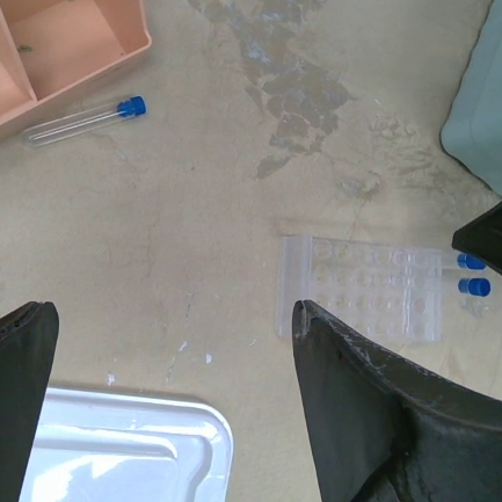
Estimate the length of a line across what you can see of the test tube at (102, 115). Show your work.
Real size ≈ 8.2 cm
Opposite edges: (25, 139), (145, 103)
Size in pixels = √((145 - 25)² + (139 - 103)²) = 125 px
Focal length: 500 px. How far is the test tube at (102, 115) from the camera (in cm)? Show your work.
Depth = focal length · real size / size in pixels = 500 · 8.2 / 125 = 32.8 cm
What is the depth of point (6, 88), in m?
0.29
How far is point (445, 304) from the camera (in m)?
0.45
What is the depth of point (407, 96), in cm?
44.5
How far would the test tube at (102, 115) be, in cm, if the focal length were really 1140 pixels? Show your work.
Depth = focal length · real size / size in pixels = 1140 · 8.2 / 125 = 74.8 cm
